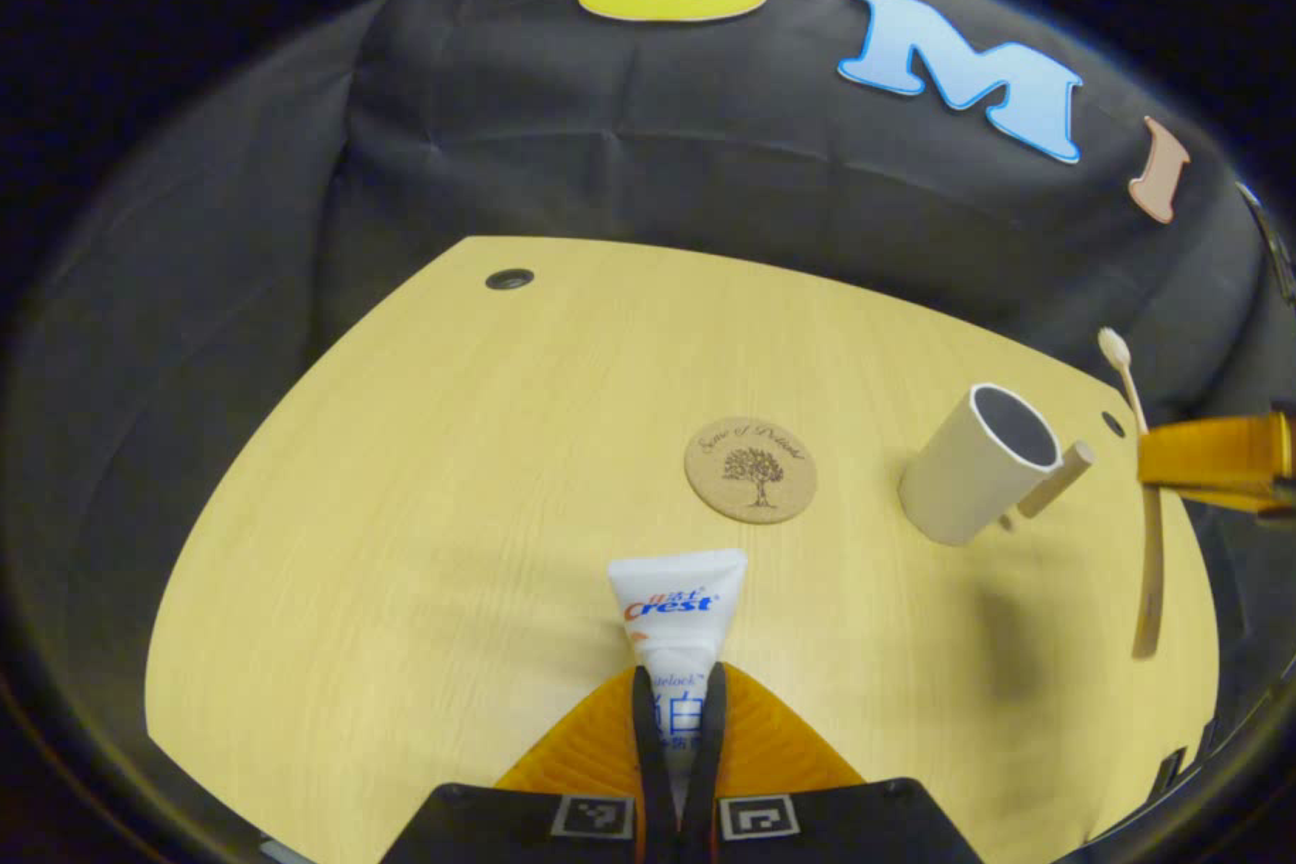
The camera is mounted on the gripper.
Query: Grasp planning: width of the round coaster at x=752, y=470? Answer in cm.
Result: approx. 11 cm
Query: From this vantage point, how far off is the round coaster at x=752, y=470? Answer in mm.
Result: approx. 346 mm
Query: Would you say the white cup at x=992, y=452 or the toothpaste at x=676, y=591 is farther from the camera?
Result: the white cup
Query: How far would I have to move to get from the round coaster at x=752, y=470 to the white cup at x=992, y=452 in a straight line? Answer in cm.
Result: approx. 18 cm
